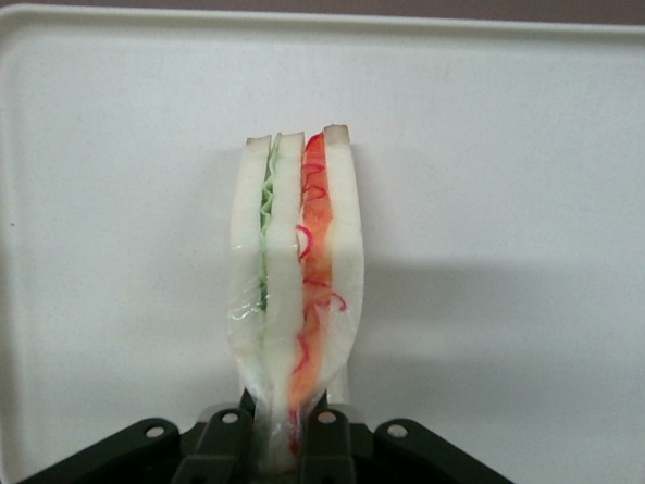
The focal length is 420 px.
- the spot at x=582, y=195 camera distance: 22.1 cm.
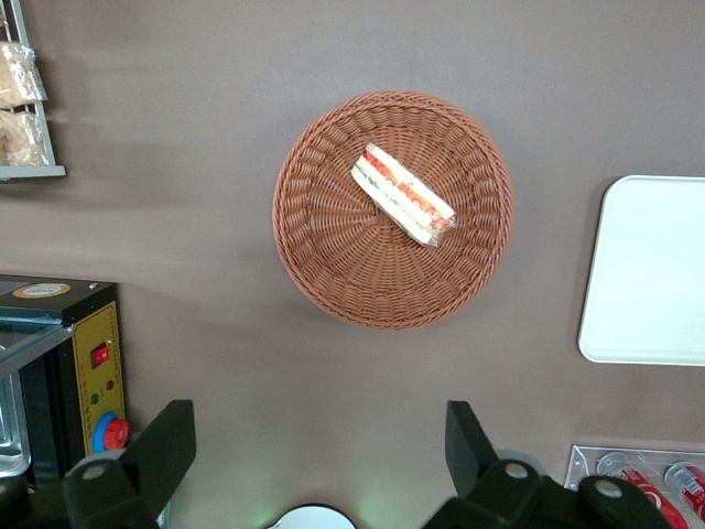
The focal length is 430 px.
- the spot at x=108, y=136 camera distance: 55.9 cm.
